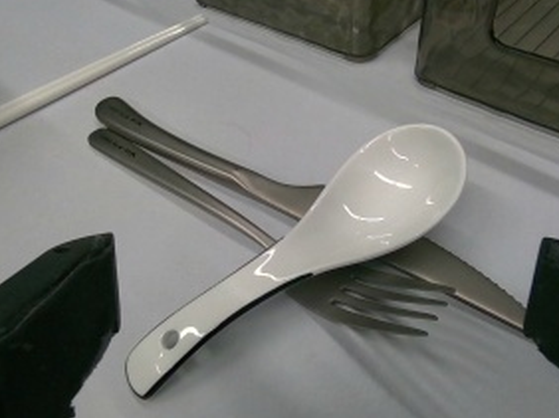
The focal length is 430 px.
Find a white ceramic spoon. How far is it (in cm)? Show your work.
Position in the image: (389, 195)
Opposite edges: (139, 393), (455, 141)
Apparent span = √((455 − 139)² + (393 − 141)²) = 404 px
True span ≈ 13.3 cm
Distance = focal length × true span / apparent span = 430 × 13.3 / 404 = 14.2 cm
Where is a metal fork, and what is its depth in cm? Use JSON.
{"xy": [345, 294], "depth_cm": 14.7}
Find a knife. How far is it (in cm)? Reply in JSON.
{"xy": [421, 260], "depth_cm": 15.0}
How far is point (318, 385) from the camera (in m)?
0.13
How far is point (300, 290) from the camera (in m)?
0.15
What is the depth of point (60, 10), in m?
0.33
